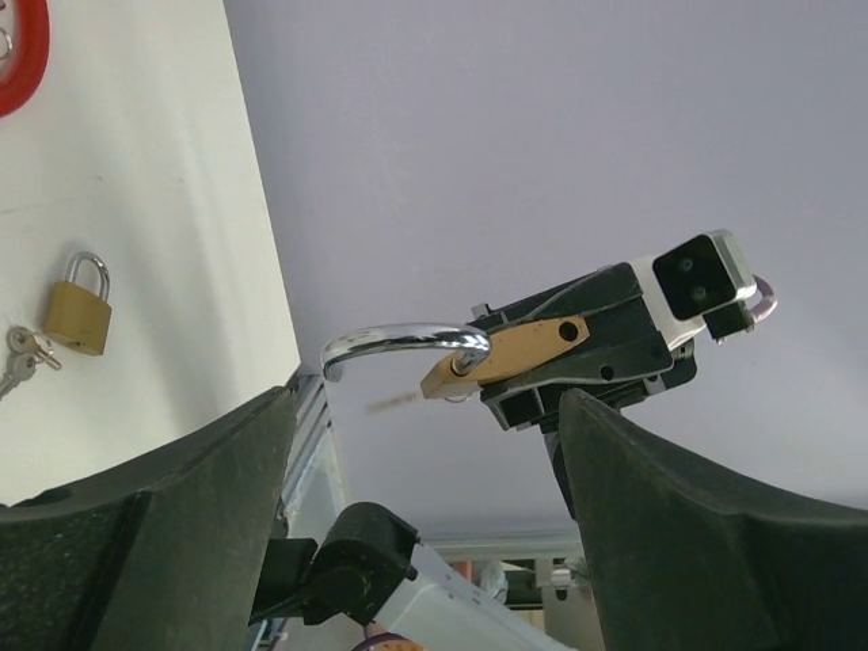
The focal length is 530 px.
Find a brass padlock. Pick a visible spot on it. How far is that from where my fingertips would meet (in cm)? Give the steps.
Where the fingertips would meet: pixel (423, 399), depth ≈ 14.9 cm
Brass padlock: pixel (79, 312), depth ≈ 29.3 cm
Ahead = object depth − fingertip depth = 29.3 − 14.9 = 14.4 cm
Right of the fingertips ≈ -19.7 cm
Down from the fingertips ≈ -3.0 cm
Straight-line distance = √(ahead² + right² + down²) = √(14.4² + (-19.7)² + (-3.0)²) = 24.6 cm
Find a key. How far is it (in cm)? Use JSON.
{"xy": [22, 339], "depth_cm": 26.7}
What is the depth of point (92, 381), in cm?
31.6
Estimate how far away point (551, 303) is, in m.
0.277
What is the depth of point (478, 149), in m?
0.625
